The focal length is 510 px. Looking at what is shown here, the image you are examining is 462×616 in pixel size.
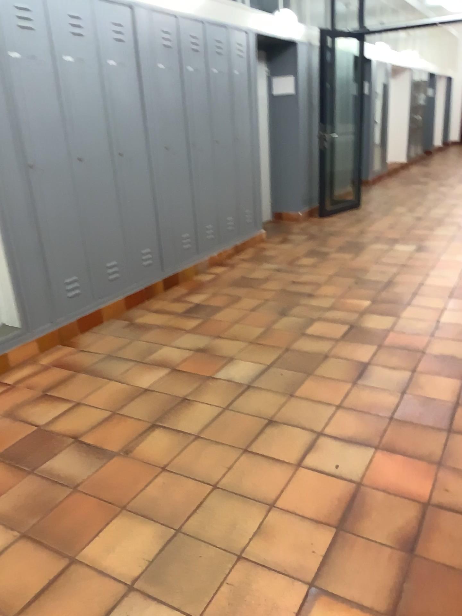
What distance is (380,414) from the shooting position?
7.97 feet

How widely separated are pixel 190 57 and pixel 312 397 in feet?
10.5

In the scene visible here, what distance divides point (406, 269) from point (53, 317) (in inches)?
120

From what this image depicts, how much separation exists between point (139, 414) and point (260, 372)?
73 cm

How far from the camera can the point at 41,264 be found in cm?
332

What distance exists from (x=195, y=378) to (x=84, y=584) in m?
1.38

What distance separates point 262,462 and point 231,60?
4.03 m

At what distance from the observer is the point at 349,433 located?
7.52 feet

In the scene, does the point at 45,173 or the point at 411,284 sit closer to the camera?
the point at 45,173

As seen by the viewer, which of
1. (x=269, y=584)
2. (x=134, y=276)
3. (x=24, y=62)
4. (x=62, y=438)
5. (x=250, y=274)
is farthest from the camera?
(x=250, y=274)

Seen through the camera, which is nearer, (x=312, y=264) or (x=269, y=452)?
(x=269, y=452)

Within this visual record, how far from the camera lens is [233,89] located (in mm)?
4949

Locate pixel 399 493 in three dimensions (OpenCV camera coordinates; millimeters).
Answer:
(631, 715, 1899)

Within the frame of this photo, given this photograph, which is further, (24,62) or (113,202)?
(113,202)

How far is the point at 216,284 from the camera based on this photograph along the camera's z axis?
450 centimetres

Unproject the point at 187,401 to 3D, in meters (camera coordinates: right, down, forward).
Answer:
(-0.22, 0.52, 2.63)

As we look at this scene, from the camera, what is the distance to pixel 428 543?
1.67 metres

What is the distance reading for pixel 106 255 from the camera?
149 inches

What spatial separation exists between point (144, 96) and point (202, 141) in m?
0.82

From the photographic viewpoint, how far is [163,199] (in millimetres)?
4312

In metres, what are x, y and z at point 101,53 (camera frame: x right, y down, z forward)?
(-0.88, -1.70, 3.49)

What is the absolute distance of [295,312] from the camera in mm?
3738

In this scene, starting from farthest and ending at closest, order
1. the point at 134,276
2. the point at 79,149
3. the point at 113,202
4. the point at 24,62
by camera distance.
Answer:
the point at 134,276 → the point at 113,202 → the point at 79,149 → the point at 24,62
